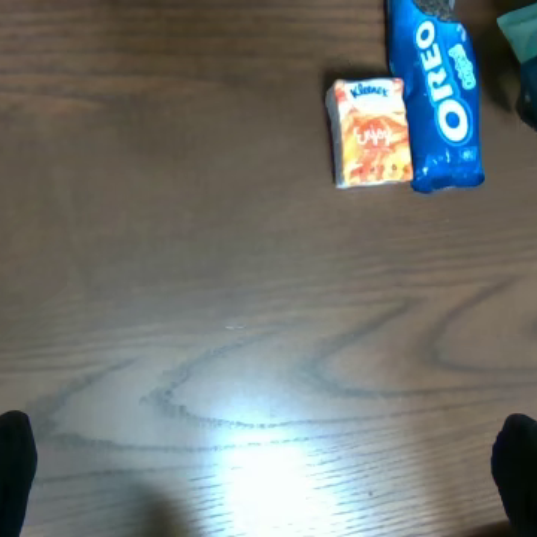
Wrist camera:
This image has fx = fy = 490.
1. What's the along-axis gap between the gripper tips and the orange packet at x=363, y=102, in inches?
11.2 in.
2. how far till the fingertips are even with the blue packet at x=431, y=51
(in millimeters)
300 mm.
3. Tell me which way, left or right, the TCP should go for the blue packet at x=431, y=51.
Right.
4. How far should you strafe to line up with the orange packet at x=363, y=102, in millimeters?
72 mm to the right.
